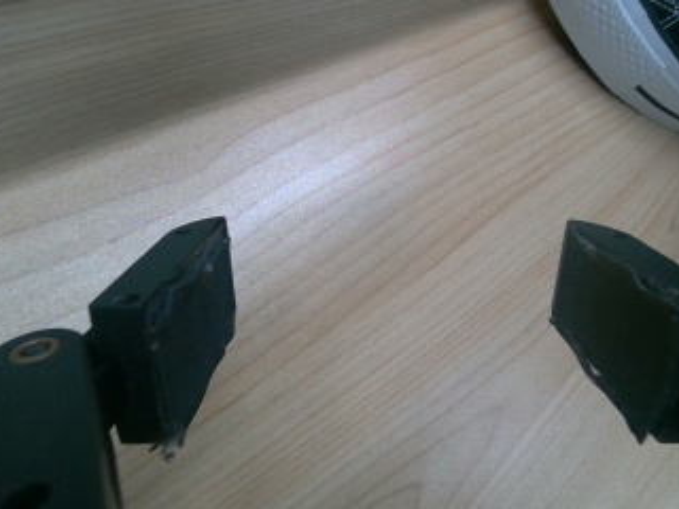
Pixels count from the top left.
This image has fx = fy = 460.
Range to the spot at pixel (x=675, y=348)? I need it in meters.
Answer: approximately 0.069 metres
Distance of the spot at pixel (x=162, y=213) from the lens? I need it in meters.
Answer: approximately 0.145 metres
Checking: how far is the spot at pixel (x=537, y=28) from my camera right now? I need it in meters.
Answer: approximately 0.231 metres
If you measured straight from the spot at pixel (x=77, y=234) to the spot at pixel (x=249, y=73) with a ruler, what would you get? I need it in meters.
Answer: approximately 0.081 metres
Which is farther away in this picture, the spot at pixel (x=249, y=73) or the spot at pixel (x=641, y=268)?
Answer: the spot at pixel (x=249, y=73)
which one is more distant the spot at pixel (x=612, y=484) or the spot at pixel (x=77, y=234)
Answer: the spot at pixel (x=612, y=484)
